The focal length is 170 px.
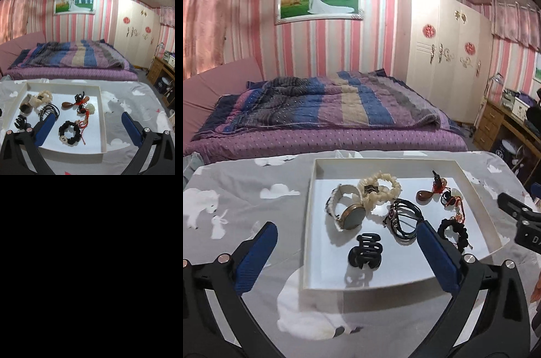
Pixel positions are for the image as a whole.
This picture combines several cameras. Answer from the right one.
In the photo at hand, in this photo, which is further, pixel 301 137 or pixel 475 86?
pixel 475 86

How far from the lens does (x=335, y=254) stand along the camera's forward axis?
8.96 inches

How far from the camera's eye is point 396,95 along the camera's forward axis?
4.699 feet

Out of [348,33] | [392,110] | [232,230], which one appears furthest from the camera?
[348,33]

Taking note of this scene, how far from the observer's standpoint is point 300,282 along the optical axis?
189 mm

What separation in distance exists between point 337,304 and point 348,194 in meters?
0.190

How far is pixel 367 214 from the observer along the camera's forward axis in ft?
0.928

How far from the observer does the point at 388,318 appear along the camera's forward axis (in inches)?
6.51

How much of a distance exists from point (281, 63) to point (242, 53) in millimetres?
689

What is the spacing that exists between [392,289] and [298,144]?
925mm

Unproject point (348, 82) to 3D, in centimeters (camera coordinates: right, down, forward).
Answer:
(-12.8, -112.3, 174.9)

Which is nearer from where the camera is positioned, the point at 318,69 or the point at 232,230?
the point at 232,230

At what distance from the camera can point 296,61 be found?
81.23 inches

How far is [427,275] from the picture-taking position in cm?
21.1

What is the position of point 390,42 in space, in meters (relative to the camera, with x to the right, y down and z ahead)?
(0.514, -2.157, 2.058)

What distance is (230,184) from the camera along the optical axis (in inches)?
11.30

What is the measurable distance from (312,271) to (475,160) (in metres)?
0.521
